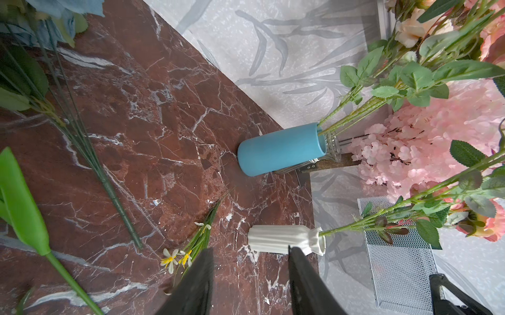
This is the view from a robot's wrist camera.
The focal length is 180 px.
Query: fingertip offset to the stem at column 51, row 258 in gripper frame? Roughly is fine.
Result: Left 9in; down 4in; forward 2in.
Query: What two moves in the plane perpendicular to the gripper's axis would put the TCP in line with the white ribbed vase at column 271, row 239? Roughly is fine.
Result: Right 2in; down 10in.
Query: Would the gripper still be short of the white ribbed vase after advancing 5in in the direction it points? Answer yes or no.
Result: Yes.
